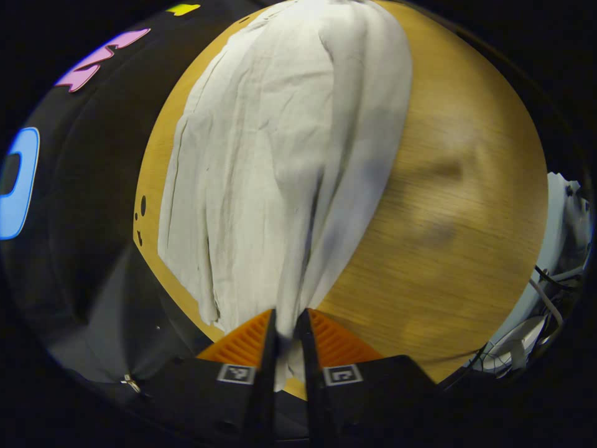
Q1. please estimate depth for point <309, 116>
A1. 12.5 cm.

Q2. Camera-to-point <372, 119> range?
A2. 10.0 cm.

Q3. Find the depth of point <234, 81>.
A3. 17.1 cm.

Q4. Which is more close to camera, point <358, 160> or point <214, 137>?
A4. Point <358, 160>.

